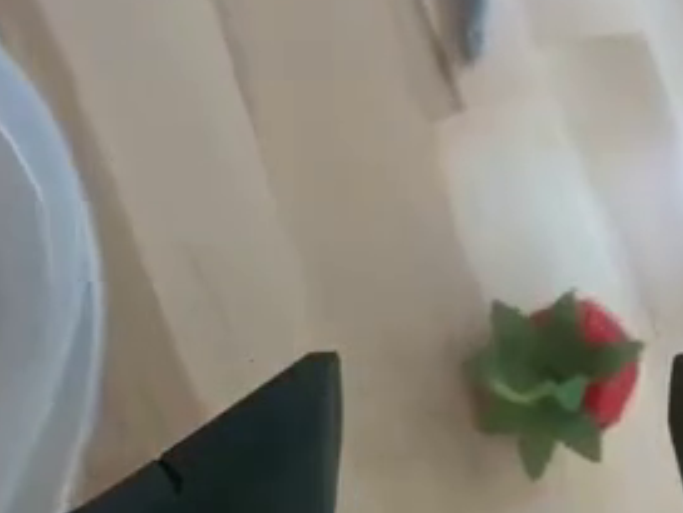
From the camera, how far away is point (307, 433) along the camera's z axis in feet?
0.290

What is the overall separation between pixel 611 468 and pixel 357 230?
92 mm

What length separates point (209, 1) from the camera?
19.1cm

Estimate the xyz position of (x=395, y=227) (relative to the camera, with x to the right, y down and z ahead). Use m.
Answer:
(0.014, -0.007, 0.198)

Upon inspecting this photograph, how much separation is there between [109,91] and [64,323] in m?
0.049

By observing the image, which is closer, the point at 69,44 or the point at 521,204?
the point at 69,44

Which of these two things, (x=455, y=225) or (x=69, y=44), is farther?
(x=455, y=225)

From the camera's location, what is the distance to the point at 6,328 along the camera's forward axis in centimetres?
16.2

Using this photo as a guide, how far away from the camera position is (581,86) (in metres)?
0.229

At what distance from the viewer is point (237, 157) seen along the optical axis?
18.6 centimetres

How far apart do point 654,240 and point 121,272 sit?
14.7 cm

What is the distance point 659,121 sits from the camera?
0.239 metres

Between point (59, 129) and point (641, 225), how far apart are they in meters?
0.155

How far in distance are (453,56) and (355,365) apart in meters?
0.086

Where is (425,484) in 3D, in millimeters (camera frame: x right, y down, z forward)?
(20, 52, 188)

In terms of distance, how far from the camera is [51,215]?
16.9 centimetres

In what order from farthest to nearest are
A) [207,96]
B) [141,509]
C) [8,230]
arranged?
1. [207,96]
2. [8,230]
3. [141,509]

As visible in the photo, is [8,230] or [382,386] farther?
[382,386]

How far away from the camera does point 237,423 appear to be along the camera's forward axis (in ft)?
0.284

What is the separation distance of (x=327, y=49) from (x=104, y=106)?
5.5cm

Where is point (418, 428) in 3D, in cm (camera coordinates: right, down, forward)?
(1.8, 4.0, 19.0)

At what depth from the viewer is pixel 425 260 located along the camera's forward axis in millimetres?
199

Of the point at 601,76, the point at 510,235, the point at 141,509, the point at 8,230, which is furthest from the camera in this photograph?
the point at 601,76
